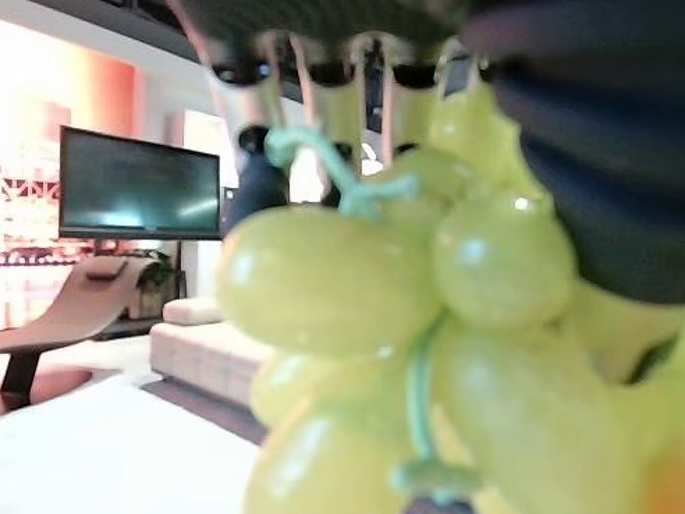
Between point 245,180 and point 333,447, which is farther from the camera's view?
point 245,180

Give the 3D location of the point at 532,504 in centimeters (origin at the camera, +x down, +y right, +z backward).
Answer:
(3.3, 2.6, -5.6)

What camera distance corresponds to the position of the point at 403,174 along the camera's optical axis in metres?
0.078

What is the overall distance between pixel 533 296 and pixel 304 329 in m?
0.031

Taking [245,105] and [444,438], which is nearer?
[444,438]

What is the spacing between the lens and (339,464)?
0.214 feet

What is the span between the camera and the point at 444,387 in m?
0.060

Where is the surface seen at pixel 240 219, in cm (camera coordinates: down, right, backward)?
(-0.7, -1.8, -7.9)

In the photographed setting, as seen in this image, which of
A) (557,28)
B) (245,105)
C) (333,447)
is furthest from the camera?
(245,105)

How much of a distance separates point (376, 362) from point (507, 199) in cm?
3.1

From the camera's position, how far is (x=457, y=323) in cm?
6.1

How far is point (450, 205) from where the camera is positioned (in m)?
0.069

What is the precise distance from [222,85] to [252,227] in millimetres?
36

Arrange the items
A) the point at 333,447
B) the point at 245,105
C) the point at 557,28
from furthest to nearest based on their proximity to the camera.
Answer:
the point at 245,105 → the point at 333,447 → the point at 557,28

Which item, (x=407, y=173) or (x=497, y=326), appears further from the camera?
(x=407, y=173)

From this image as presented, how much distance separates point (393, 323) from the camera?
0.197 ft

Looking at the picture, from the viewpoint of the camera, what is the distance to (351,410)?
0.220 ft

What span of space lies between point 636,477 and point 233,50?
91mm

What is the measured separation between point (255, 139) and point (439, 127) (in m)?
0.039

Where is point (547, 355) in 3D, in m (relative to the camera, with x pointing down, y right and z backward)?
(0.013, 0.028, -0.056)

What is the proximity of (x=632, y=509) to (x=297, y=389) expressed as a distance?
2.16 inches

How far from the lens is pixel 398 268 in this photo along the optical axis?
0.061m

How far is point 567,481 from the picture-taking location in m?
0.054
